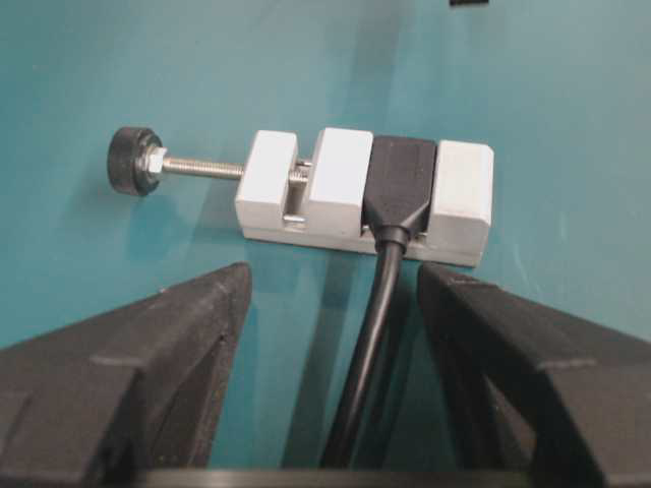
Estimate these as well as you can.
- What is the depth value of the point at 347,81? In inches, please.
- I'd estimate 8.6 inches.
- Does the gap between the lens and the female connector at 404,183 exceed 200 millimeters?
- No
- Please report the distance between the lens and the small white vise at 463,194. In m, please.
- Its depth is about 0.157 meters.
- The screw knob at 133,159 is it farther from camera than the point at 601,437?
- Yes
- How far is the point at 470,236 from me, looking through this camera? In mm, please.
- Around 160 millimeters.
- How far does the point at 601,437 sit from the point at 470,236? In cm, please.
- My estimate is 9.5 centimeters.
